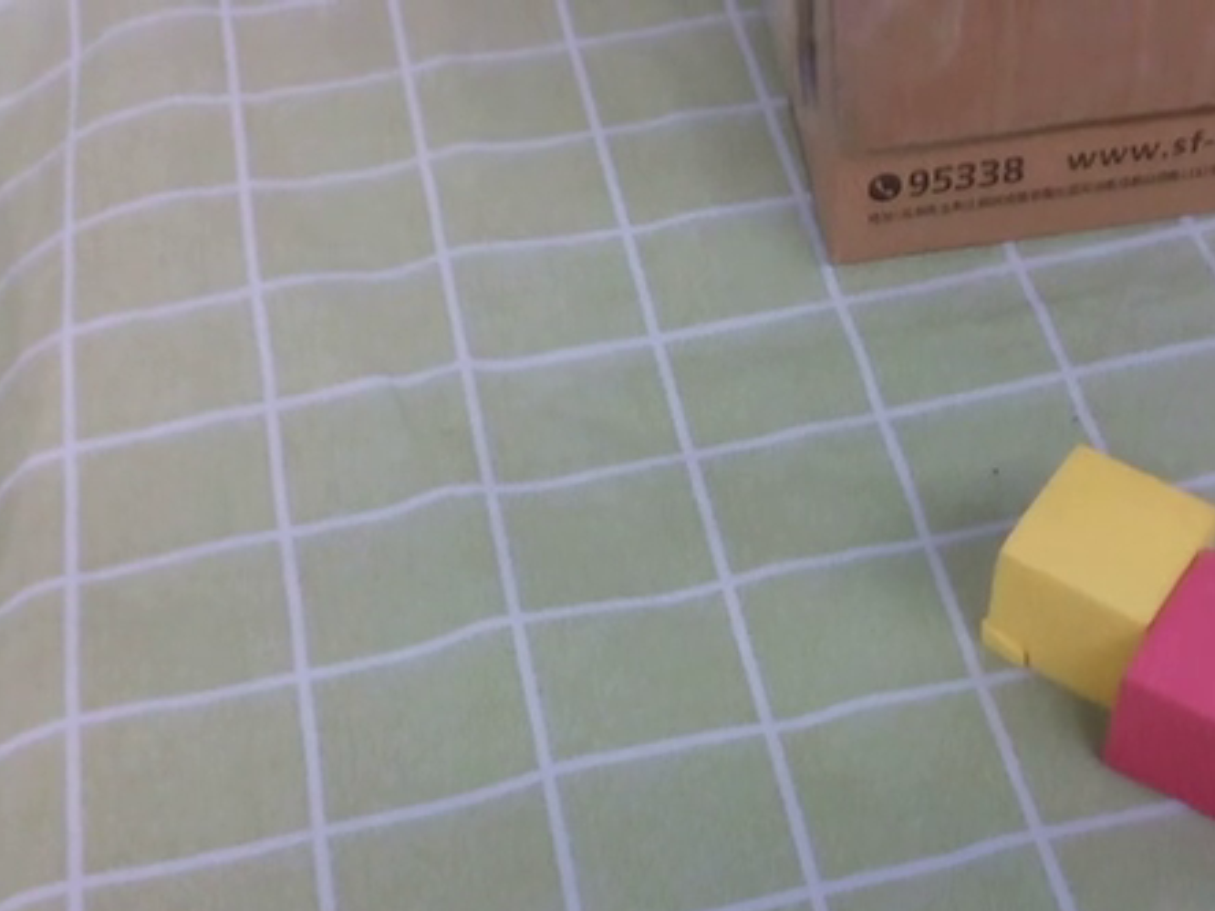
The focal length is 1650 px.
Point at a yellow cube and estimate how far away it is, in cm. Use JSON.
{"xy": [1106, 540], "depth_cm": 34.6}
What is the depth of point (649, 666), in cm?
37.2
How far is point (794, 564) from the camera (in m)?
0.388
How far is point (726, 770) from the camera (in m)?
0.357
